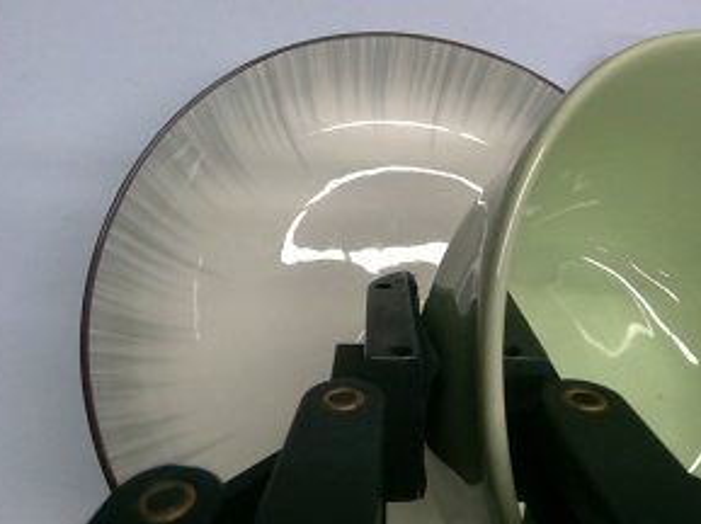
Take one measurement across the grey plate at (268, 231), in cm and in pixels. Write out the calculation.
Physical size ~ 14.8 cm
Edges: (93, 425), (445, 44)
Apparent size = sqrt((445 - 93)**2 + (425 - 44)**2) = 519 px
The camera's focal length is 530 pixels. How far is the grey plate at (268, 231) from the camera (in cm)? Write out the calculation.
Depth = focal length * physical size / apparent size = 530 * 14.8 / 519 = 15.1 cm
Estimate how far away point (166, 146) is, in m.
0.136
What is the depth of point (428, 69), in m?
0.171
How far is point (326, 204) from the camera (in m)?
0.168
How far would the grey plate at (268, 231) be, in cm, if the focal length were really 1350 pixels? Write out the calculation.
Depth = focal length * physical size / apparent size = 1350 * 14.8 / 519 = 38.5 cm
